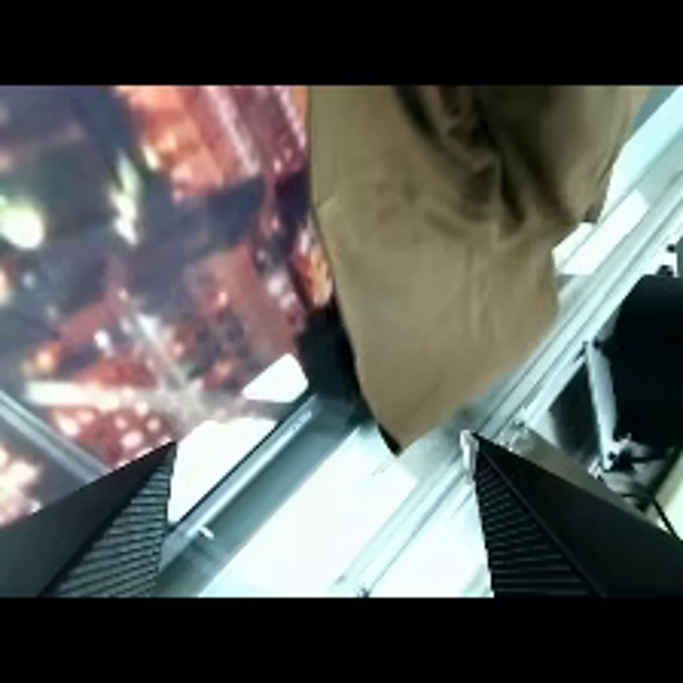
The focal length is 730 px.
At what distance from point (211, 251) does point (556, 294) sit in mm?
280

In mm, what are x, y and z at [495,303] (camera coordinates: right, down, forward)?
(113, -32, 468)

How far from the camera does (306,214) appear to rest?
36.8cm

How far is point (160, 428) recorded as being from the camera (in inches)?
13.28

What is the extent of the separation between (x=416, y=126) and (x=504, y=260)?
11.5 cm

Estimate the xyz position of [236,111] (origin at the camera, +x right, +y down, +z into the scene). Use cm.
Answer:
(-3.7, -10.8, 32.6)

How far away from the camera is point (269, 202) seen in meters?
0.351

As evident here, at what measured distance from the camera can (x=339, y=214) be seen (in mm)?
370

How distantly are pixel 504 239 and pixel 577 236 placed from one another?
11.1cm

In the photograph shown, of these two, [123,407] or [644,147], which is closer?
[123,407]

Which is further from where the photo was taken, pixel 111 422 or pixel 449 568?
pixel 449 568

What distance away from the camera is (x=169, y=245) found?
32.1 centimetres

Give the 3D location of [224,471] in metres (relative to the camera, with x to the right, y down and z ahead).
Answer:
(-0.048, 0.060, 0.371)

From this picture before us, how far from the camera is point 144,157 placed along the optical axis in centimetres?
30.3

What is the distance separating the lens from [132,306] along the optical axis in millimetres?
315

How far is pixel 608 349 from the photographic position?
1.835ft

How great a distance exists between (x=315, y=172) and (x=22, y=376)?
0.164 metres

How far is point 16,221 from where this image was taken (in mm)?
275

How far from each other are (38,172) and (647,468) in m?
0.610

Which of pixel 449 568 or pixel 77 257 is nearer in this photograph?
pixel 77 257

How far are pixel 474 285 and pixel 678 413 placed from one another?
0.226 metres
